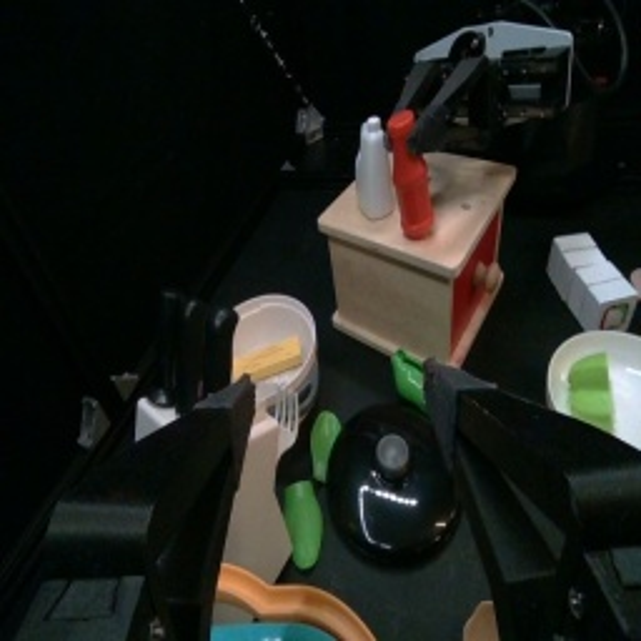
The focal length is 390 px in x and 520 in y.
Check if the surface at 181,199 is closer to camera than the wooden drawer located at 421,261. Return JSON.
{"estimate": false}
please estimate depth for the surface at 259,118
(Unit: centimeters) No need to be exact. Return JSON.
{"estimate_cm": 61}
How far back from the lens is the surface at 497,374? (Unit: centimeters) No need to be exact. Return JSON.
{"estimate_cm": 39}
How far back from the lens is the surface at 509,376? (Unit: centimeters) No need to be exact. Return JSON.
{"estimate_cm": 38}
